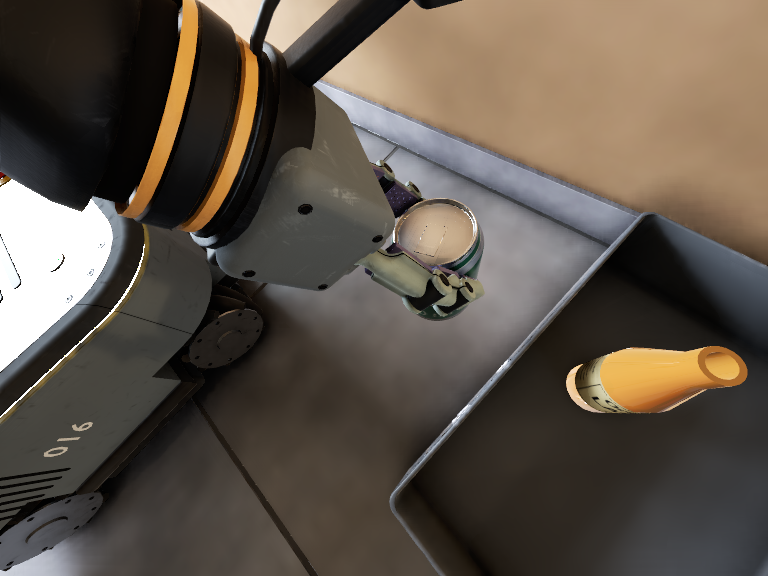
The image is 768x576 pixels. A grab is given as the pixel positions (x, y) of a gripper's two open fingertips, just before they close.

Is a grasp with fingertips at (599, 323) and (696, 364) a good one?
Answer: No

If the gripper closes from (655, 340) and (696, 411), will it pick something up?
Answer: Yes

